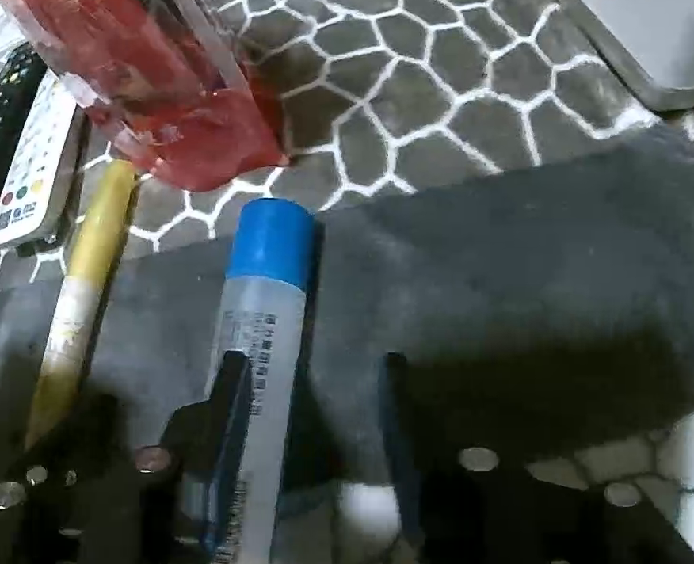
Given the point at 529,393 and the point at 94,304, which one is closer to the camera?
the point at 529,393

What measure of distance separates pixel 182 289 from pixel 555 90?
0.530ft

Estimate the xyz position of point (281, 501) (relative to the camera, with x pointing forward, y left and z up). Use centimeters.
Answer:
(13.9, 1.9, -6.7)

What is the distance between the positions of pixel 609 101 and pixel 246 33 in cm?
17.3

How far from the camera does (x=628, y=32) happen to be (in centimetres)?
13.4

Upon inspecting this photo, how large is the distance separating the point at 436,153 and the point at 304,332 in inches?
3.08

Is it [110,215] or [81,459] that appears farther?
[110,215]

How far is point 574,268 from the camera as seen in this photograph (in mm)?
144

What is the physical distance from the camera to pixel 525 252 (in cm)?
14.9

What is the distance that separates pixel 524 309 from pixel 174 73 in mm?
132

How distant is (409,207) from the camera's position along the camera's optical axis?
165 mm

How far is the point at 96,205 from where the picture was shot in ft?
0.614

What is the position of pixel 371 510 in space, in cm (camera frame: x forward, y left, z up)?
(13.3, -0.8, -6.7)

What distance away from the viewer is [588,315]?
137mm

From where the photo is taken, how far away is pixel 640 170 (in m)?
0.147

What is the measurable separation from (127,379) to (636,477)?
0.173 meters

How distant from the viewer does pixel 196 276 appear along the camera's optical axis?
174 millimetres

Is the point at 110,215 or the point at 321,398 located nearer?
the point at 321,398

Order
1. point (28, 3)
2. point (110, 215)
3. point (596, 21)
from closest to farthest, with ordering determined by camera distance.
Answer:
point (28, 3) → point (596, 21) → point (110, 215)

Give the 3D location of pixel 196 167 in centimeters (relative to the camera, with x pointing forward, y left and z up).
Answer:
(17.9, 5.8, 4.4)

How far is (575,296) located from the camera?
0.140 meters

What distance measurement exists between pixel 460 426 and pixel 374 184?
87 mm

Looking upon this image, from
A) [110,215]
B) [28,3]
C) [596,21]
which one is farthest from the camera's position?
[110,215]
